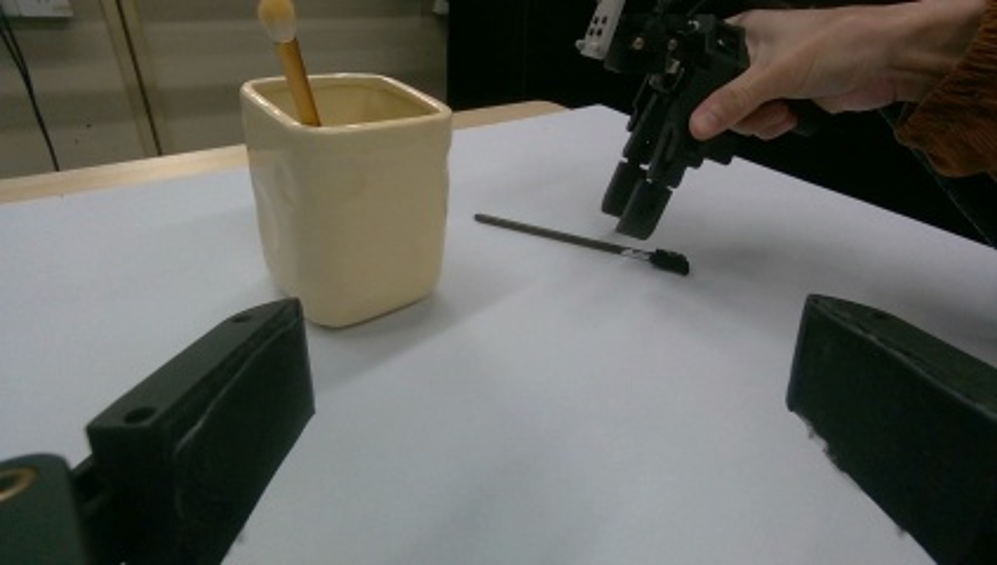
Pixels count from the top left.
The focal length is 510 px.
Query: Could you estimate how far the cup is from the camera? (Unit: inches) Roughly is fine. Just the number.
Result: 9
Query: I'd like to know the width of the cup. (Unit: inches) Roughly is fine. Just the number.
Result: 4
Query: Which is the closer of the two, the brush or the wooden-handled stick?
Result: wooden-handled stick
